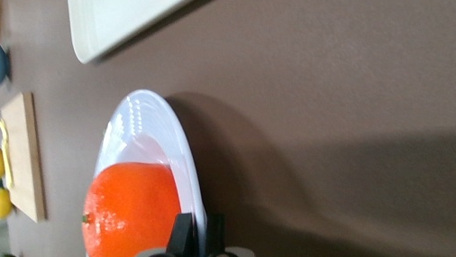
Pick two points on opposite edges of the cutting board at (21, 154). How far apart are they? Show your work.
Actual span: about 24.3 cm
Opposite edges: (15, 96), (29, 216)
Apparent span = sqrt((29 - 15)^2 + (216 - 96)^2) = 121 px
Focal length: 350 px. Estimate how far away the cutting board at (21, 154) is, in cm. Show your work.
Distance from the camera = focal length * actual span / apparent span = 350 * 24.3 / 121 = 70.3 cm
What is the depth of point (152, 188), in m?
0.19
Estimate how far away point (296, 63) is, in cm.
16.7
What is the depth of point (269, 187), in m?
0.19
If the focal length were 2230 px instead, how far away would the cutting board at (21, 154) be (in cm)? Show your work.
Distance from the camera = focal length * actual span / apparent span = 2230 * 24.3 / 121 = 447.8 cm
